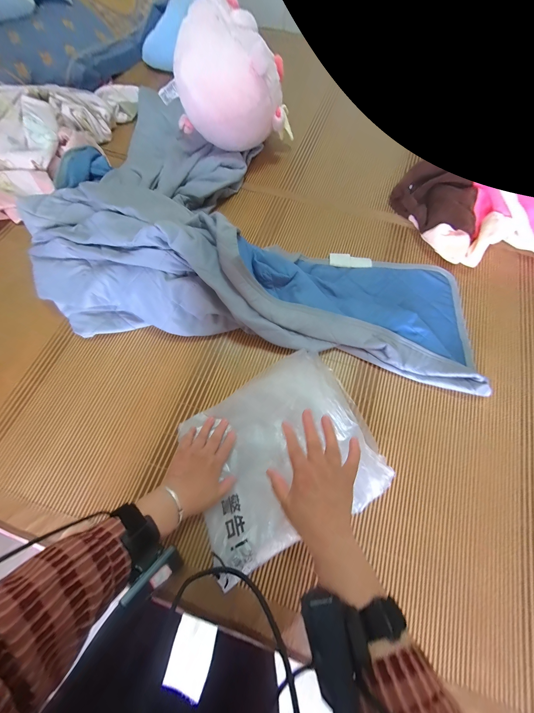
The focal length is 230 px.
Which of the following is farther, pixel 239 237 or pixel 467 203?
pixel 467 203

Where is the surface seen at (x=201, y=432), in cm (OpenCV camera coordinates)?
(-11.8, 13.8, 41.2)

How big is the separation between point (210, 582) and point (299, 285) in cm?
55.1

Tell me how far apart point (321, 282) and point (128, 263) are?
0.40 metres

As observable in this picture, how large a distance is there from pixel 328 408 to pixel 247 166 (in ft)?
2.29

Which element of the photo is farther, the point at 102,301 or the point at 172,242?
the point at 102,301

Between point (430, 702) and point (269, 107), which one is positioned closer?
point (430, 702)

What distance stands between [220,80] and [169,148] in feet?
0.64

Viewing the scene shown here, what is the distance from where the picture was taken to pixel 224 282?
421 millimetres

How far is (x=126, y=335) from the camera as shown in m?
0.51

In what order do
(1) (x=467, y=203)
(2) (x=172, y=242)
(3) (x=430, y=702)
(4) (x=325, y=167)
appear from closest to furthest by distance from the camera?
(3) (x=430, y=702) < (2) (x=172, y=242) < (1) (x=467, y=203) < (4) (x=325, y=167)

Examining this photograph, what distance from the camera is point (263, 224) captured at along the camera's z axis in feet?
2.00

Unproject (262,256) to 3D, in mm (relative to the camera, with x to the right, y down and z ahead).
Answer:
(-9, -201, 466)

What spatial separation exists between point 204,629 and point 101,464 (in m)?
0.80

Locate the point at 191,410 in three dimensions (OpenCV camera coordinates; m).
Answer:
(-0.149, 0.108, 0.453)

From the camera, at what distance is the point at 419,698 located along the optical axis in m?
0.18

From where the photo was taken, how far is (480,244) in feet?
1.67

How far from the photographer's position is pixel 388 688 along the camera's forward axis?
184mm

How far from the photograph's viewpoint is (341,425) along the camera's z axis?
1.317 ft

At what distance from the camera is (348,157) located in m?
0.68

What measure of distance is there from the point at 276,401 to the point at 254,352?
0.435 ft

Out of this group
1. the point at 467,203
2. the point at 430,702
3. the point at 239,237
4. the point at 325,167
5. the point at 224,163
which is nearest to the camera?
the point at 430,702

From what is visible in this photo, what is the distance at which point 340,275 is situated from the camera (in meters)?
0.55
